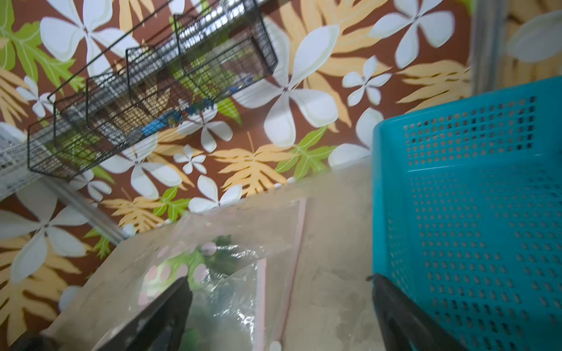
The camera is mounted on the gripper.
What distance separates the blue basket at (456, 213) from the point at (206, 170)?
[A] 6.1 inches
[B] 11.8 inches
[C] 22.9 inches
[C] 22.9 inches
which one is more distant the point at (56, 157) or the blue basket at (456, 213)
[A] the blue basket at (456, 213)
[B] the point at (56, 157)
[B] the point at (56, 157)
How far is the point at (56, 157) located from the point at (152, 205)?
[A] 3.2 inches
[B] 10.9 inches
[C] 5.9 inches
[B] 10.9 inches
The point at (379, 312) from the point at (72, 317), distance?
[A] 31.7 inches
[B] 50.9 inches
[A] 31.7 inches
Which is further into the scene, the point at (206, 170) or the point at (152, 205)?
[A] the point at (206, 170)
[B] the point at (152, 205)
[B] the point at (152, 205)
